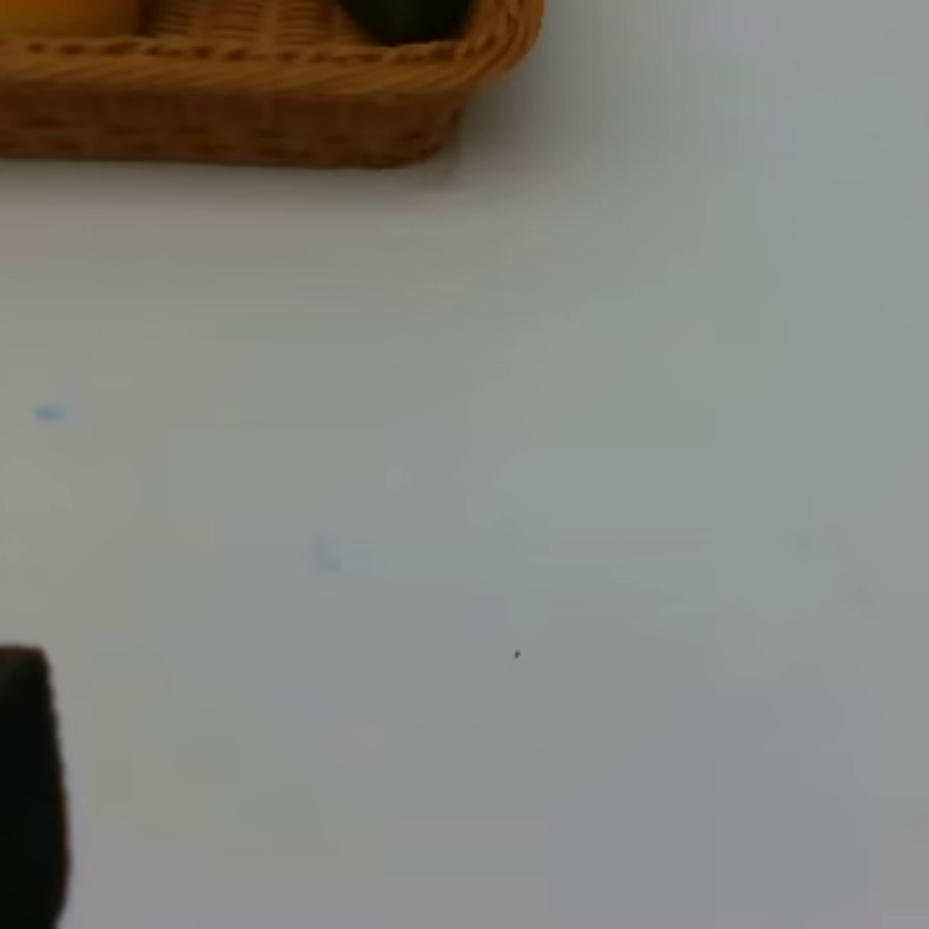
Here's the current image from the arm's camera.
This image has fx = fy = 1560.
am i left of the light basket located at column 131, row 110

no

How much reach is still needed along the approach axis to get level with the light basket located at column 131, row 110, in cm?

40.6

